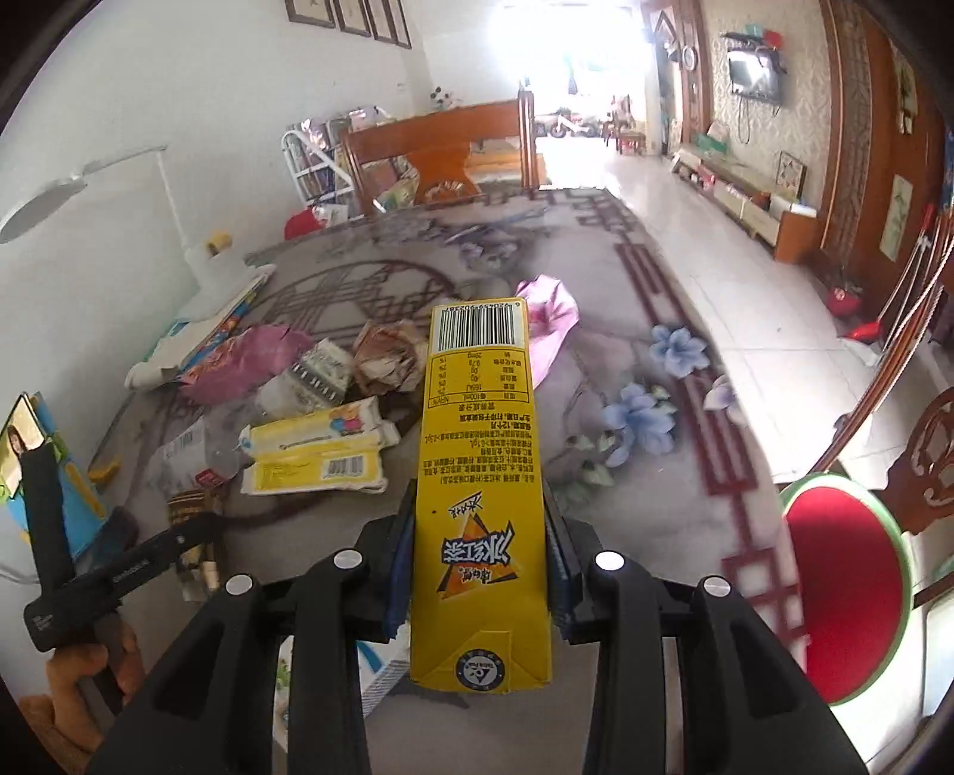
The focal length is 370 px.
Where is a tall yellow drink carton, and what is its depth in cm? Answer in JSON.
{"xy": [479, 477], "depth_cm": 10.1}
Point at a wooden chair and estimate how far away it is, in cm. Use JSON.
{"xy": [442, 154], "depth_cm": 63.1}
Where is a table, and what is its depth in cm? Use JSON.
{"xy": [602, 357], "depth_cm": 29.7}
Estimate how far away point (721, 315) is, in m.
1.395
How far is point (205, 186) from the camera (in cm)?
60.6
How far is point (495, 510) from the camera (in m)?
0.097
